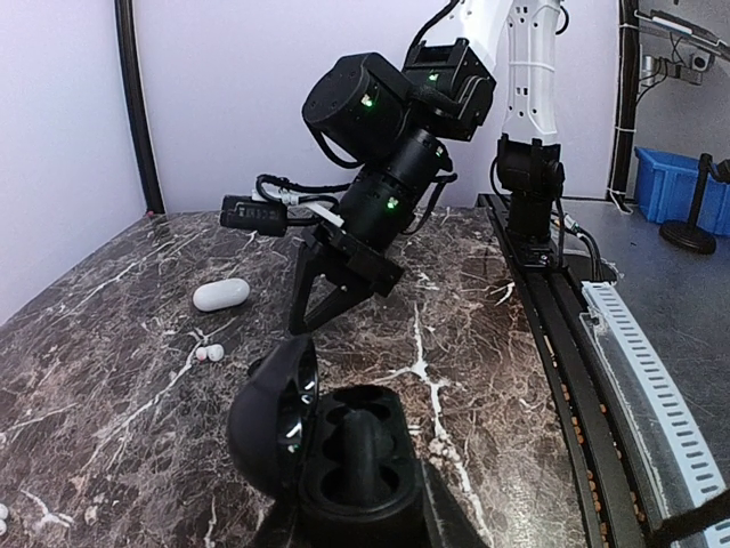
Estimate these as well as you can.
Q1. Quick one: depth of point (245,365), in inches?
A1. 13.6 inches.

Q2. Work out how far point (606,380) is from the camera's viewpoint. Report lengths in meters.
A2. 0.283 meters.

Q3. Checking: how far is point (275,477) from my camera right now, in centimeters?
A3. 6.1 centimeters.

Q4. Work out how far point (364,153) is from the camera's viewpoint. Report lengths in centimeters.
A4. 28.1 centimeters.

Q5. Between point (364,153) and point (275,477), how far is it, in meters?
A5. 0.254 meters.

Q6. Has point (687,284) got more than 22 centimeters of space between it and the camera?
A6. Yes.

